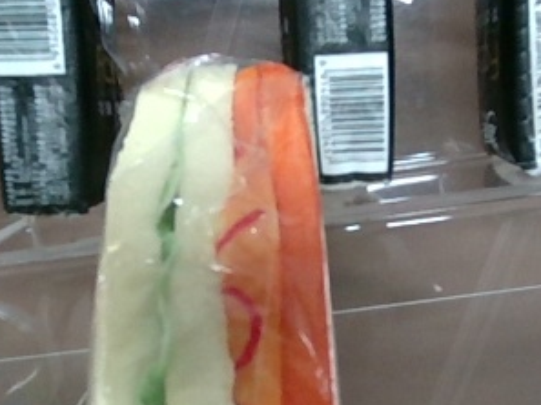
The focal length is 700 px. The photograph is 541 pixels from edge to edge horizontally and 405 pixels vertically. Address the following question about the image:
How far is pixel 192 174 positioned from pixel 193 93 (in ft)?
0.081

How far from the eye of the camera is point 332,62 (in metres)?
0.192

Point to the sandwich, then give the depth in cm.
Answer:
[212,398], 12.7 cm

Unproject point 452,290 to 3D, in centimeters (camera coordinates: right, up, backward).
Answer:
(9.0, -4.4, -34.5)

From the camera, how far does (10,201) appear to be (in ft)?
0.649

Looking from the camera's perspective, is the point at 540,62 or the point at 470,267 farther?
the point at 470,267

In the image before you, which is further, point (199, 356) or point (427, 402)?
point (427, 402)

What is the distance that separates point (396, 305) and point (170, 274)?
22.3cm

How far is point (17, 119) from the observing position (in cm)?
19.5

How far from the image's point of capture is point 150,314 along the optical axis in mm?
138

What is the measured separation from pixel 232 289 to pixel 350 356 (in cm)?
22.4

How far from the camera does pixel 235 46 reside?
0.945 feet

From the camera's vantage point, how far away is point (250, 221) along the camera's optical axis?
0.147 metres

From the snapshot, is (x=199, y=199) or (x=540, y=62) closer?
(x=199, y=199)

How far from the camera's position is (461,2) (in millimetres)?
312

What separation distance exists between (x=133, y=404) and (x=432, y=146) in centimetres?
23.4

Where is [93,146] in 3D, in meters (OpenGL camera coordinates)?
(-0.050, 0.015, -0.202)

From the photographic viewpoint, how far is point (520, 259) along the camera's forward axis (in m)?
0.343
